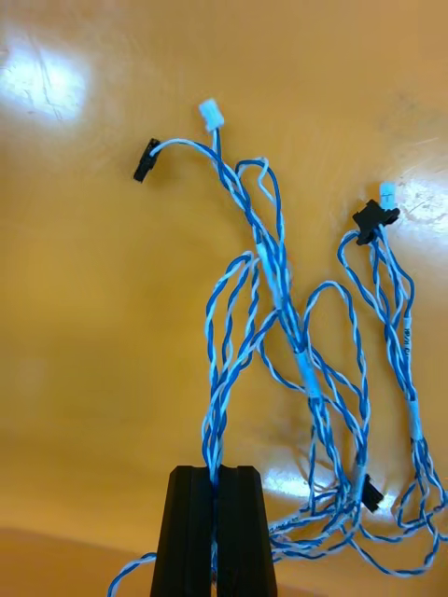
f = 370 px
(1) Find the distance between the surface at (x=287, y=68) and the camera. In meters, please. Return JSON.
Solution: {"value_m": 0.112}
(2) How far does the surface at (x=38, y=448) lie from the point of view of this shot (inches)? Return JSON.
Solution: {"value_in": 5.9}
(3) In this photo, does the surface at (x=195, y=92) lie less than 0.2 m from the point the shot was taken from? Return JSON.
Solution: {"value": true}
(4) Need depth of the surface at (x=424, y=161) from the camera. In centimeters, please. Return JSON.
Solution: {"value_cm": 11.9}
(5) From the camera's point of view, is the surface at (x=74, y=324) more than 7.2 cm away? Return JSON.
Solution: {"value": true}
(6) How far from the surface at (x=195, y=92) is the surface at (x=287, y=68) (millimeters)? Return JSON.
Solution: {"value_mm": 29}
